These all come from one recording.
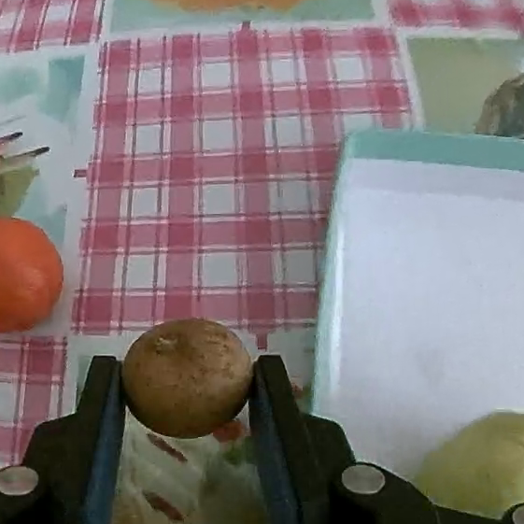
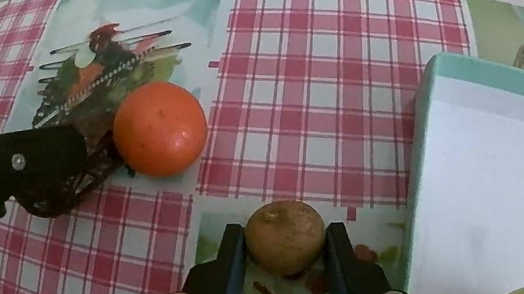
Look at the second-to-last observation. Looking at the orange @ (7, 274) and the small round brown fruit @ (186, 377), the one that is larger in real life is the orange.
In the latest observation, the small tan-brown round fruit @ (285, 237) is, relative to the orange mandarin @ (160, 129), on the right.
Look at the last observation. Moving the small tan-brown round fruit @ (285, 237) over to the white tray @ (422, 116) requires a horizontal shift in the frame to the right.
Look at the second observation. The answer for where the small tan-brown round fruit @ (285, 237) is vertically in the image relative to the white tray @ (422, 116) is down.
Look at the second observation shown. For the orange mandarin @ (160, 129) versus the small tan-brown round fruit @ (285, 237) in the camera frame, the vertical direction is up.
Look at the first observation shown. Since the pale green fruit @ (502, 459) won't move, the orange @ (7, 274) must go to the right in the image to meet it.
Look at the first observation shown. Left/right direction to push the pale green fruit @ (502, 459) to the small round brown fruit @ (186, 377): left.
